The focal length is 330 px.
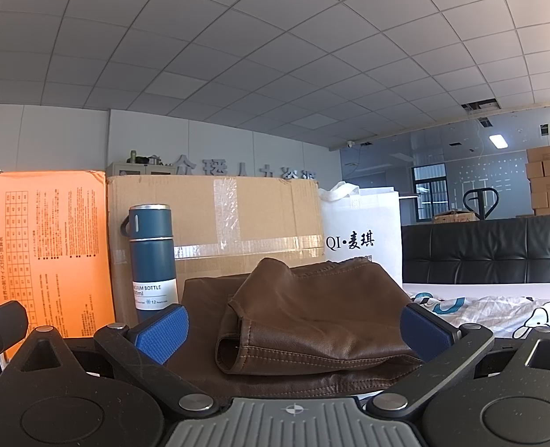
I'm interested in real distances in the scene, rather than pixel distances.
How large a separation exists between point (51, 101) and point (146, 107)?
1299 mm

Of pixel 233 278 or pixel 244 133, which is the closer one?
pixel 233 278

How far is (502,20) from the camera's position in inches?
78.35

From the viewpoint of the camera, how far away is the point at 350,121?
4.947 meters

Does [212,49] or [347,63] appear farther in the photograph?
[347,63]

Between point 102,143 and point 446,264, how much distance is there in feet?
12.918

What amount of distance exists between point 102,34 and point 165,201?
265.5cm

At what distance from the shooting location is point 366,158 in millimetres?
6212

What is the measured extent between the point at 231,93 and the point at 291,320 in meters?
3.916

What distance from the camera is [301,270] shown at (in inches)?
16.08

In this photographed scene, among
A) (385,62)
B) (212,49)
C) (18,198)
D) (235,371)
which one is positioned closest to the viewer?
(235,371)

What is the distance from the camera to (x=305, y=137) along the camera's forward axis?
18.478ft

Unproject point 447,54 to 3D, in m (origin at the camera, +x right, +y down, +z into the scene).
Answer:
(1.776, -1.782, 2.766)

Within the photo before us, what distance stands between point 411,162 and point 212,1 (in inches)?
195.39

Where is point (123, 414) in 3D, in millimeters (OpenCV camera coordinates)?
(-30, 37, 52)

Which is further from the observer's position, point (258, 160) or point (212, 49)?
point (258, 160)

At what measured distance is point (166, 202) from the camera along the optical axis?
526 millimetres

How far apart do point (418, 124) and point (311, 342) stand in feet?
18.288

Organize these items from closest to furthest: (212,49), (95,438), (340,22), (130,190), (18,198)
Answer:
(95,438), (18,198), (130,190), (340,22), (212,49)

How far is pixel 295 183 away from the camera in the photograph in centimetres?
66.1

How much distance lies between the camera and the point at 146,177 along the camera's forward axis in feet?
1.686

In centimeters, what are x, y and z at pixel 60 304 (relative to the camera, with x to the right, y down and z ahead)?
(-32.6, 12.0, 41.1)

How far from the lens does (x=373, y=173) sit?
6.352 metres
